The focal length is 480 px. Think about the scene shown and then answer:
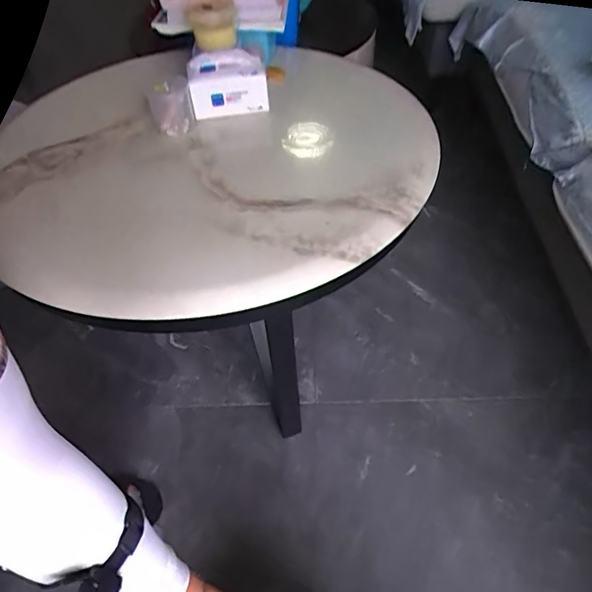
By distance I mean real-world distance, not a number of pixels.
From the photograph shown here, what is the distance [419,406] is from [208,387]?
46.8 centimetres

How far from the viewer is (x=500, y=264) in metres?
1.32

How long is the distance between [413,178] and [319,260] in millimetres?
243

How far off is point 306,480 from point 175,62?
0.92m

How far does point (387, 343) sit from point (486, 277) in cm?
45.4

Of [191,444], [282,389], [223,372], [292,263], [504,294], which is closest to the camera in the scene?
[292,263]

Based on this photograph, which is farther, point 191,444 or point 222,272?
point 191,444

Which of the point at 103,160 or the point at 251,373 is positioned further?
the point at 251,373

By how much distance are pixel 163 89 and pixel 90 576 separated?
2.588 ft

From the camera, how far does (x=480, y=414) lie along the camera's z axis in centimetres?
98.6

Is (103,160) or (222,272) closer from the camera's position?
(222,272)

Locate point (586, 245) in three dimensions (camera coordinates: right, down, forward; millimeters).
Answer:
(499, -87, 816)

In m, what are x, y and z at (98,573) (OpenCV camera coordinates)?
(-0.158, 0.221, 0.380)

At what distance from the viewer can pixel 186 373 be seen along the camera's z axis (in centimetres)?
111.0

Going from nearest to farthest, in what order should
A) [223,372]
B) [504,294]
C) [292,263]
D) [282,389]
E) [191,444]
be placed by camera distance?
[292,263]
[282,389]
[191,444]
[223,372]
[504,294]

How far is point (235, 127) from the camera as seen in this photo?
0.95 meters

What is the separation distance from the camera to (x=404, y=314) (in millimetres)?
1165

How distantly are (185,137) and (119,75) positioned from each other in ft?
1.15

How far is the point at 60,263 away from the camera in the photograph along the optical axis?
0.69m

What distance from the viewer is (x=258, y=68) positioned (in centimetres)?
92.0

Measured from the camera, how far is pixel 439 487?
896 millimetres

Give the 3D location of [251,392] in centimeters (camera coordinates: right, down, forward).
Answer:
(-10.0, 21.6, 106.1)

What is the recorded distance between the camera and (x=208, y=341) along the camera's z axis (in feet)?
3.75
